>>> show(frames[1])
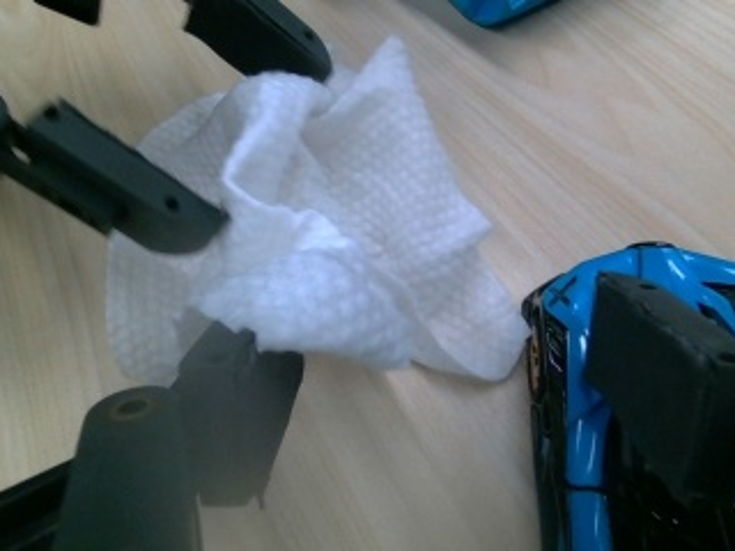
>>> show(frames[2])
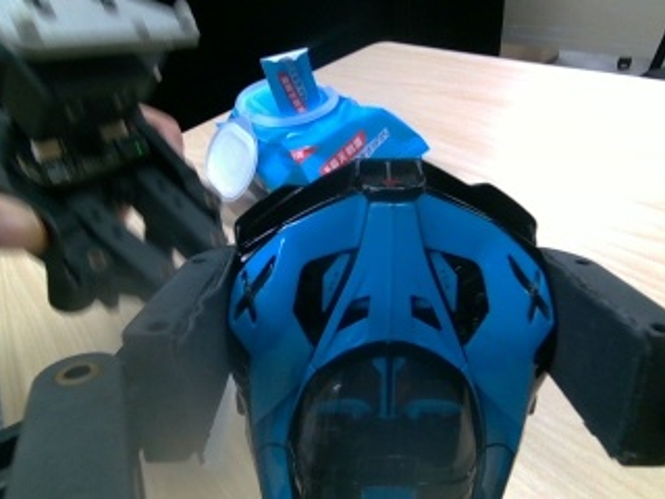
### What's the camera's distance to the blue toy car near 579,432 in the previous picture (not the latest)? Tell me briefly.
Somewhere near 10.0cm.

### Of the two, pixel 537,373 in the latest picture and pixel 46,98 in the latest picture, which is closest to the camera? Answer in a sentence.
Pixel 537,373 in the latest picture is closest.

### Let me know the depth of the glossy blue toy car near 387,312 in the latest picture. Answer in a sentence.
I'd estimate 7.3cm.

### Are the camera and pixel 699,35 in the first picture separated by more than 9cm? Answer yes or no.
Yes.

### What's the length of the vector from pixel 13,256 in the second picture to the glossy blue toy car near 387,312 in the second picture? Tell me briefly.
49.2cm

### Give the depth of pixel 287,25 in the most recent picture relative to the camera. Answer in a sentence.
It's 91.4cm away.

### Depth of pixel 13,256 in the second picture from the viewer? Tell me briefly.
Depth: 44.6cm.

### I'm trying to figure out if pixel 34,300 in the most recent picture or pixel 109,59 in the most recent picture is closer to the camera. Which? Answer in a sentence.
Pixel 109,59 in the most recent picture is in front.

